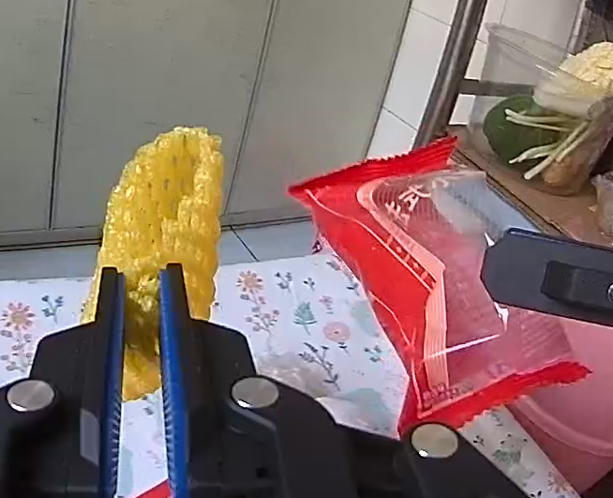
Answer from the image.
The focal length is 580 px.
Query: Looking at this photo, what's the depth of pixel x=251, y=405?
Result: Close to 8 cm.
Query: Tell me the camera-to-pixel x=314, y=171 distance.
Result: Maybe 137 cm.
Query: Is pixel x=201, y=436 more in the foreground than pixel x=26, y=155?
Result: Yes
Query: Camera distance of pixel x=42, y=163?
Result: Somewhere near 96 cm.
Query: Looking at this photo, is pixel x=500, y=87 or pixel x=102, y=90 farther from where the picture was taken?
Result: Looks like pixel x=102, y=90.
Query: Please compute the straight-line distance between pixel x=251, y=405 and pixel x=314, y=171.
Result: ~131 cm
